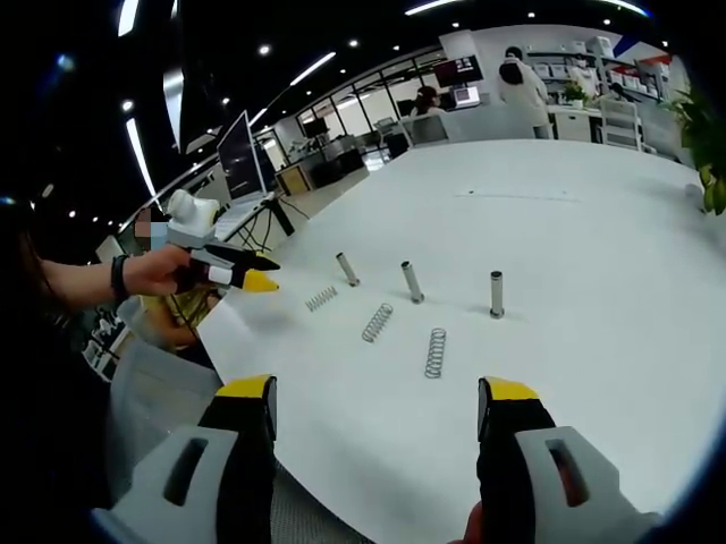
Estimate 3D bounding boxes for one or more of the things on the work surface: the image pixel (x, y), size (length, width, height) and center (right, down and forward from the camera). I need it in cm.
metal cylinder pin: [497, 311], [1.4, 0.6, 5.7], [13.6, 2.6, 21.5] cm

